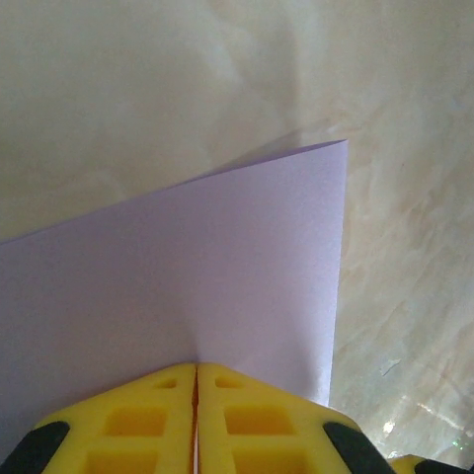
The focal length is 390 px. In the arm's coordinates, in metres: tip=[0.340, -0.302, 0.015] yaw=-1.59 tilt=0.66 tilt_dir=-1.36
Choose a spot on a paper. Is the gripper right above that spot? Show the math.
Paper: at (179, 266)
Where the gripper would land: (193, 380)
Gap right in the picture ≈ -0.005 m
Gap up in the picture ≈ 0.031 m
Picture right, in the arm's axes = (cos(yaw), sin(yaw)) = (cos(-1.59), sin(-1.59)) = (-0.019, -1.000)
Picture up, in the arm's axes = (-sin(yaw), cos(yaw)) = (1.000, -0.019)
Move = gap right × picture right + gap up × picture up = -0.005 × (-0.019, -1.000) + 0.031 × (1.000, -0.019) = (0.031, 0.004) m
New position = tip + move = (0.340, -0.302) + (0.031, 0.004) = (0.371, -0.298) m
Length of the move = √(0.031² + 0.004²) = 0.031 m
Lined up (within 0.02 m)? 0.031 ≥ 0.02, so no
